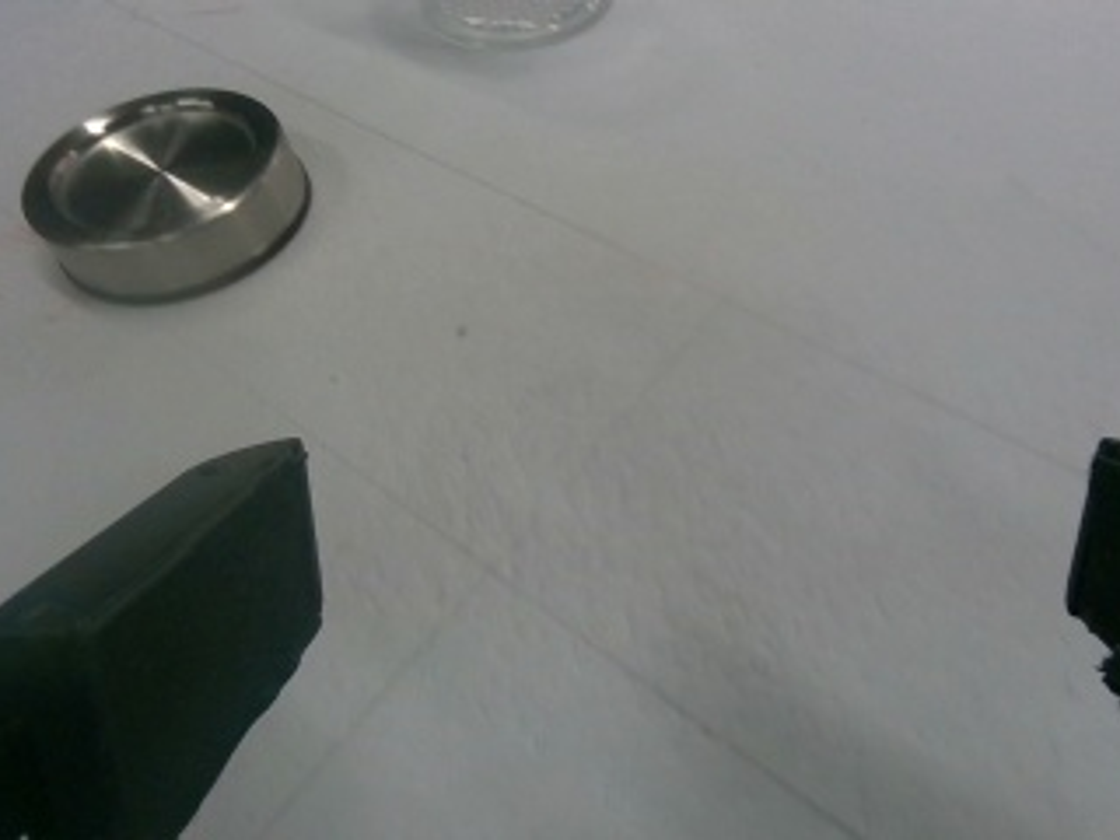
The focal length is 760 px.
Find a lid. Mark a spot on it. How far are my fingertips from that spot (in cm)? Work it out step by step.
Where the fingertips would meet: at (681, 463), depth ≈ 11.2 cm
Lid: at (166, 190), depth ≈ 20.9 cm
Forward = object depth - fingertip depth = 20.9 - 11.2 = 9.7 cm
Right of the fingertips ≈ -13.4 cm
Down from the fingertips ≈ -7.0 cm
Distance = sqrt(forward^2 + right^2 + down^2) = sqrt(9.7^2 + (-13.4)^2 + (-7.0)^2) = 18.0 cm
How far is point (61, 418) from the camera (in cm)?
18.9
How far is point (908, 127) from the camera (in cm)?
23.6
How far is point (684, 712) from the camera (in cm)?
14.3
